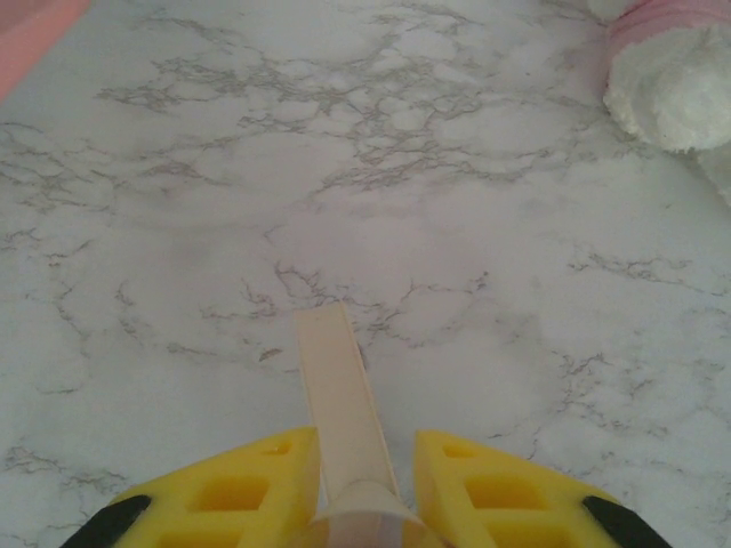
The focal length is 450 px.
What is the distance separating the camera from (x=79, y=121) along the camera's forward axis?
1.133 feet

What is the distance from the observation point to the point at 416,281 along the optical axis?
31.1 centimetres

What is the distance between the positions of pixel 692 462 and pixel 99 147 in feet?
1.500

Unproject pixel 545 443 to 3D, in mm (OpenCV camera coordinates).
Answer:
(109, 100, 270)

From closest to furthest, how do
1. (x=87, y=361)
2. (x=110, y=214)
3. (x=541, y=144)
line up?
(x=87, y=361), (x=110, y=214), (x=541, y=144)

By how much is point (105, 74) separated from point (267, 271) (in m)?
0.231

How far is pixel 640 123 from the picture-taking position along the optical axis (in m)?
0.289

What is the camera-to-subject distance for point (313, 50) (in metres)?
0.402

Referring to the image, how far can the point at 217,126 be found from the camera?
0.355 meters

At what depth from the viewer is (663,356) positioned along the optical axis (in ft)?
0.989

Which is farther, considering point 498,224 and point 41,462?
point 498,224

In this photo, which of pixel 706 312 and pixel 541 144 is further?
pixel 541 144

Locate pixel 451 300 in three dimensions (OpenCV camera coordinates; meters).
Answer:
(0.059, 0.016, 0.306)

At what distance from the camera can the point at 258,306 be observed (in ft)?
0.961

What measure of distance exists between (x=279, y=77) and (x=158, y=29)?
122 mm

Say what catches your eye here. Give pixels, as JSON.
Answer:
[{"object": "flat cream strip", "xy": [336, 393]}]

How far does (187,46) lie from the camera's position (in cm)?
39.1

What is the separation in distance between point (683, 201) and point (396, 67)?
0.266 metres
